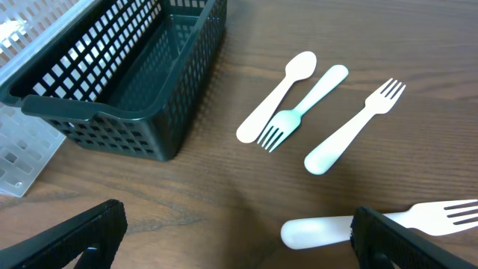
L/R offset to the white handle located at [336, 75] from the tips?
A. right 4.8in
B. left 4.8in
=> A
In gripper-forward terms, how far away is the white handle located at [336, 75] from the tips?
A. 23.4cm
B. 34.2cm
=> A
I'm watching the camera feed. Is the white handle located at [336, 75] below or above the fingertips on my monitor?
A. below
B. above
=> B
